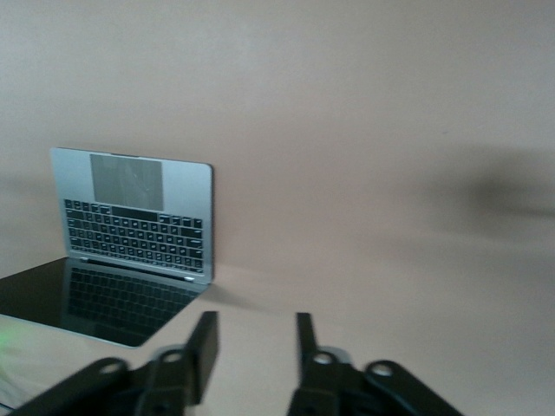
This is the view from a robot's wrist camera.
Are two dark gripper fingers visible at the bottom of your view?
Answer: Yes, both are visible.
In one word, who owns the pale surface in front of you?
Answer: Unknown
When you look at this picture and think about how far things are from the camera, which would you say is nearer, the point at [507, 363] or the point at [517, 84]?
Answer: The point at [517, 84] is nearer.
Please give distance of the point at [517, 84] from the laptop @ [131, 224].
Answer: About 60.5 cm.
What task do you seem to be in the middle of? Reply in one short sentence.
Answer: You can see an open laptop resting on its screen, so the task may be to handle or close it, though this isn't certain.
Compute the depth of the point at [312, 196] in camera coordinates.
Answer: Roughly 50.5 cm from the viewpoint.
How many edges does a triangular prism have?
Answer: Nine edges
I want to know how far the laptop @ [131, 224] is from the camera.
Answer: It's roughly 58.4 cm from the lens.
